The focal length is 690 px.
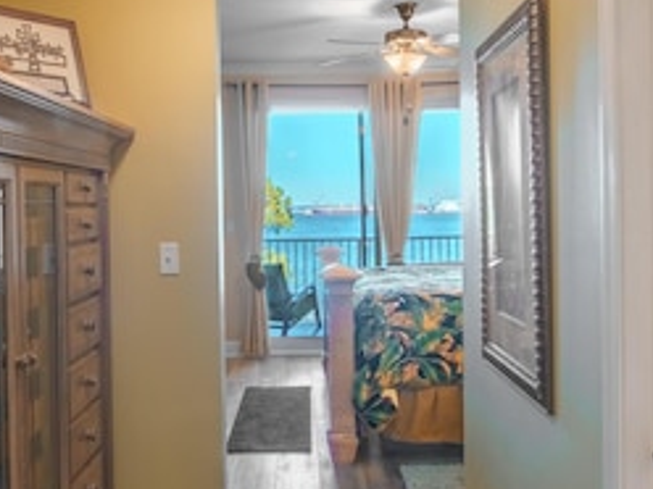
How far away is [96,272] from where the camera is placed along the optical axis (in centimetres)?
247

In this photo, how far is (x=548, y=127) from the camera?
1.70m

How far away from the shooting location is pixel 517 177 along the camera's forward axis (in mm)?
1933

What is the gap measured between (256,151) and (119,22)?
3717 millimetres

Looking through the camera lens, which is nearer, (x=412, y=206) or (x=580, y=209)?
(x=580, y=209)

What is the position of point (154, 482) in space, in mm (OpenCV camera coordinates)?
(-661, 916, 2710)

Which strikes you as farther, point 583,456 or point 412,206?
point 412,206

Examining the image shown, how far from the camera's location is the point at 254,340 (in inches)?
259

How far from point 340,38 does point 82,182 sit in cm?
331

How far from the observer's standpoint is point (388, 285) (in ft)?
13.6

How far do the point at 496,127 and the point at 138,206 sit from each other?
1394 mm

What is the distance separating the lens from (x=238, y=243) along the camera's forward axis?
21.3ft

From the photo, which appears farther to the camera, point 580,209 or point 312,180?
point 312,180

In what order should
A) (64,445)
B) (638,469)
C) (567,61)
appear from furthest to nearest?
(64,445)
(567,61)
(638,469)

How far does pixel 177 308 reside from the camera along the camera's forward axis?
106 inches

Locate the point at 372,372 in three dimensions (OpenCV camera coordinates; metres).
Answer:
(0.26, 0.69, 3.79)

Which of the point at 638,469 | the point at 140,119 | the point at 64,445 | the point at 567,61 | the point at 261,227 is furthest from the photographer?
the point at 261,227

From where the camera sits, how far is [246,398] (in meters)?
5.20

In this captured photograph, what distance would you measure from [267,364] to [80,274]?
4.16 meters

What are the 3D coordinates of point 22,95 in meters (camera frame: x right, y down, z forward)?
(-0.72, -0.36, 1.65)

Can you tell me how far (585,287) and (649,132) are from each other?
0.38 metres

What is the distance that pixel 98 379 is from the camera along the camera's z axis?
2499mm

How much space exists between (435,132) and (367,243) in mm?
1431
